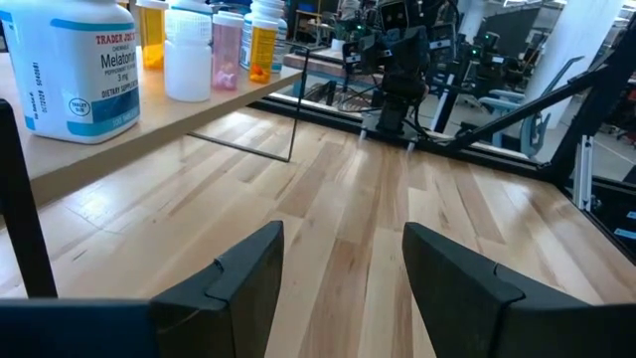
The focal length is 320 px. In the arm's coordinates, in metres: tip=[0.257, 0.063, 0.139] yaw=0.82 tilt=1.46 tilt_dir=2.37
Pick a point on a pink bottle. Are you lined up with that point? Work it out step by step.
Pink bottle: at (226, 23)
Where the gripper would land if lowered straight down: below the picture
Gap right in the picture ≈ -0.102 m
Gap up in the picture ≈ 0.215 m
Picture right, in the arm's axes = (cos(yaw), sin(yaw)) = (cos(0.82), sin(0.82)) = (0.682, 0.731)
Picture up, in the arm's axes = (-sin(yaw), cos(yaw)) = (-0.731, 0.682)
Move = gap right × picture right + gap up × picture up = -0.102 × (0.682, 0.731) + 0.215 × (-0.731, 0.682) = (-0.227, 0.072) m
Target = tip + move = (0.257, 0.063) + (-0.227, 0.072) = (0.030, 0.135) m
Length of the move = √((-0.227)² + 0.072²) = 0.238 m
Lined up (within 0.02 m)? 0.238 ≥ 0.02, so no
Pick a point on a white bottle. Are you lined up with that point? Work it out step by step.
White bottle: at (189, 25)
Where the gripper would land if lowered straight down: below the picture
Gap right in the picture ≈ -0.113 m
Gap up in the picture ≈ 0.160 m
Picture right, in the arm's axes = (cos(yaw), sin(yaw)) = (cos(0.82), sin(0.82)) = (0.682, 0.731)
Picture up, in the arm's axes = (-sin(yaw), cos(yaw)) = (-0.731, 0.682)
Move = gap right × picture right + gap up × picture up = -0.113 × (0.682, 0.731) + 0.160 × (-0.731, 0.682) = (-0.194, 0.027) m
Target = tip + move = (0.257, 0.063) + (-0.194, 0.027) = (0.063, 0.090) m
Length of the move = √((-0.194)² + 0.027²) = 0.196 m
Lined up (within 0.02 m)? 0.196 ≥ 0.02, so no
